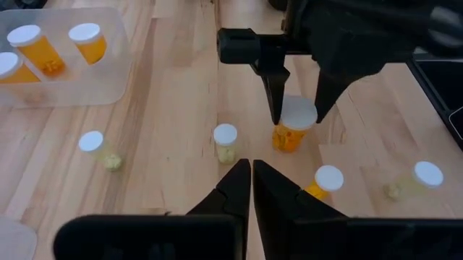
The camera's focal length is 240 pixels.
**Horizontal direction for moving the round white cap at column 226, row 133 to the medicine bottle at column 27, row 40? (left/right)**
left

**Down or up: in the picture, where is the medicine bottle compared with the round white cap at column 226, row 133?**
up

